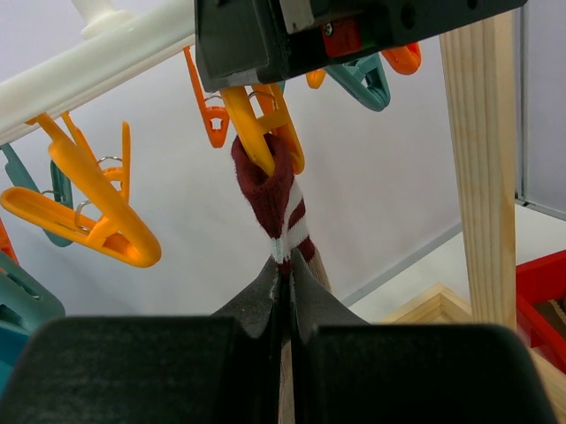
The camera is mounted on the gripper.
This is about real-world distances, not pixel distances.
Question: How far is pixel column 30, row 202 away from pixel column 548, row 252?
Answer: 681 millimetres

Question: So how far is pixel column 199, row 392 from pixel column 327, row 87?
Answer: 507 millimetres

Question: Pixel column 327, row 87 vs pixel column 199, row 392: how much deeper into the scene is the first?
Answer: 463 millimetres

